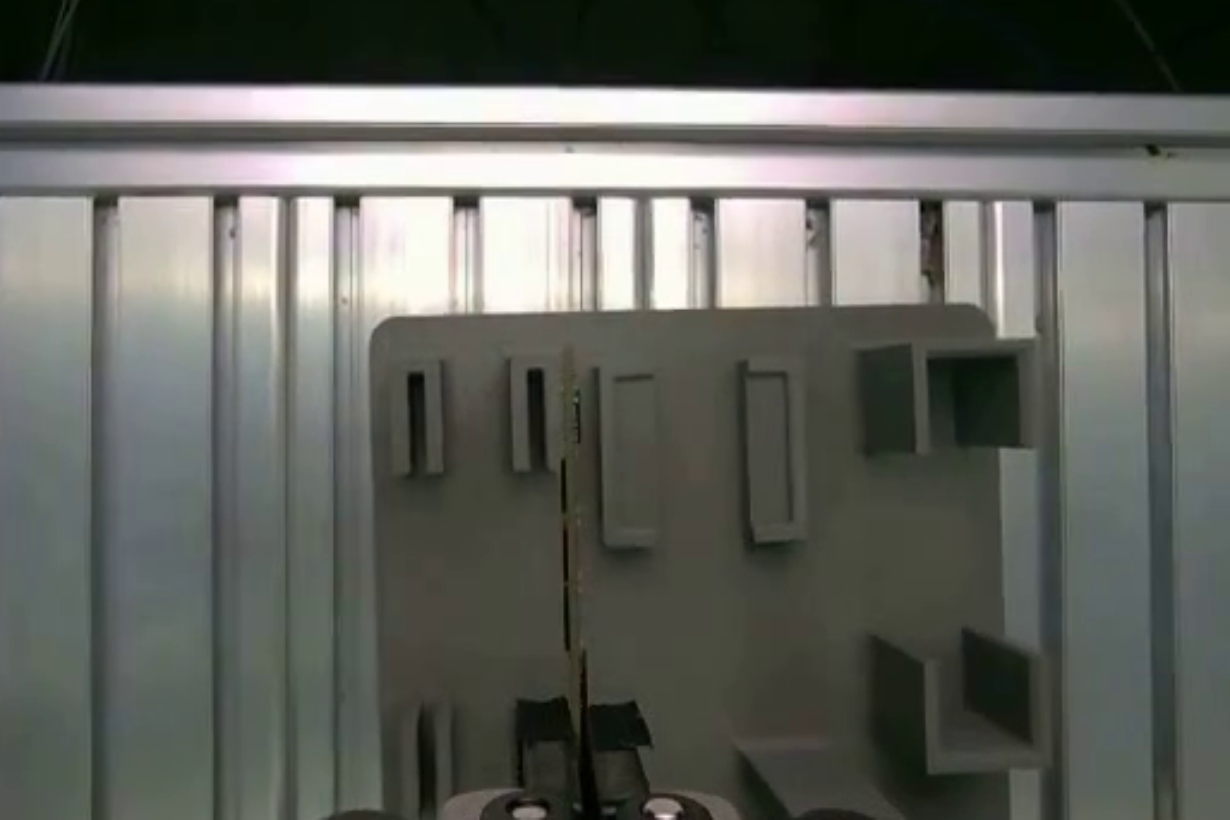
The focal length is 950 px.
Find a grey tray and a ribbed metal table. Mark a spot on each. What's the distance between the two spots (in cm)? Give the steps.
Grey tray: pixel (713, 619), depth ≈ 30.9 cm
Ribbed metal table: pixel (116, 514), depth ≈ 31.1 cm
Offset in the image plane ≈ 19.9 cm
Depth offset = 31.1 - 30.9 = 0.2 cm
Distance = √(offset in the image plane² + depth offset²) = √(19.9² + 0.2²) = 19.9 cm
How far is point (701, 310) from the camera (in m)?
0.312
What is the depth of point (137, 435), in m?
0.312
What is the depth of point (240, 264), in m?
0.316
